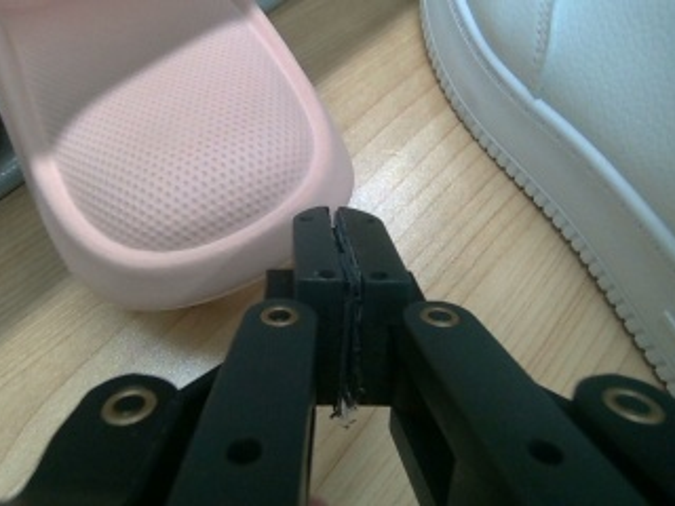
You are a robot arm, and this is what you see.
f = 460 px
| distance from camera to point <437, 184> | 7 inches |
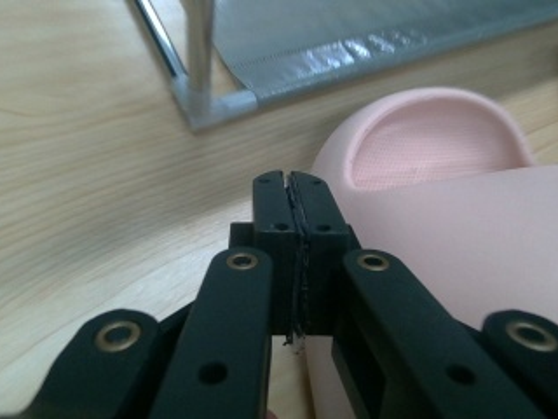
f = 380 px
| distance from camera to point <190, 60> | 6 inches |
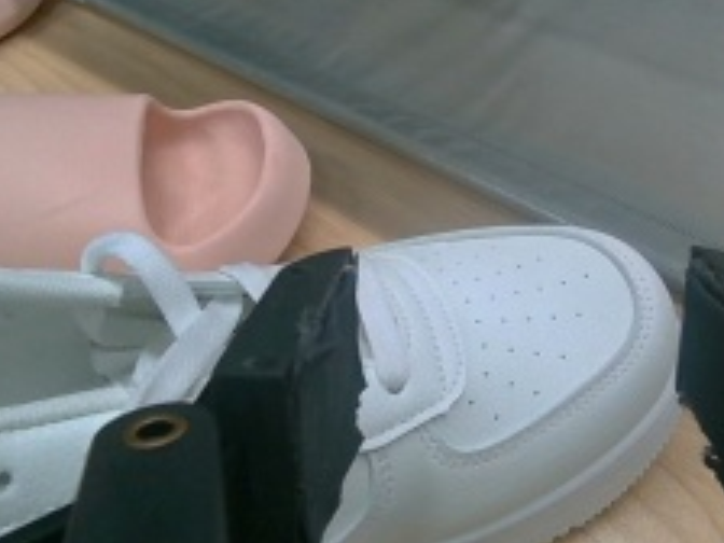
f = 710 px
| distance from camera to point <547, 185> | 12 inches |
